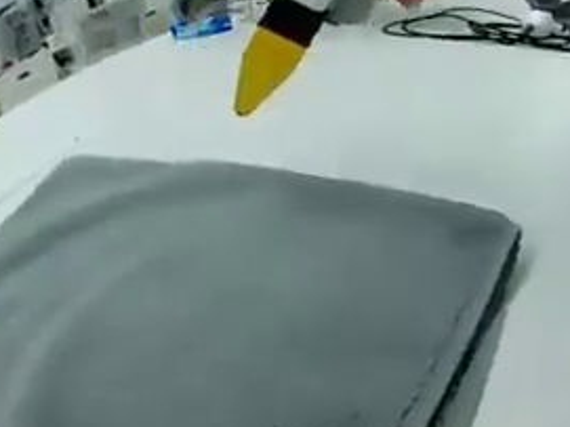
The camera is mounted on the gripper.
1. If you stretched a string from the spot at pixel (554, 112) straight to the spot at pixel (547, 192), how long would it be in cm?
15.4 centimeters
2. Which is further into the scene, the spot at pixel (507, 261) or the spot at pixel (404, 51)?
The spot at pixel (404, 51)
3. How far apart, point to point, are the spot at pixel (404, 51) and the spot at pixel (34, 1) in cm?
373.7 centimeters
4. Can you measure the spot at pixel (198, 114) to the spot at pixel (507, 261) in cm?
33.4 centimeters
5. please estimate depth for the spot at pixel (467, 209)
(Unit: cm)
21.3 centimeters
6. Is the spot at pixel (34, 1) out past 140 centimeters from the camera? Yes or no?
Yes
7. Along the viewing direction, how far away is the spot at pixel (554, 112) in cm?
33.9 centimeters
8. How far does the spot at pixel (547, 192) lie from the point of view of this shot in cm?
23.5 centimeters
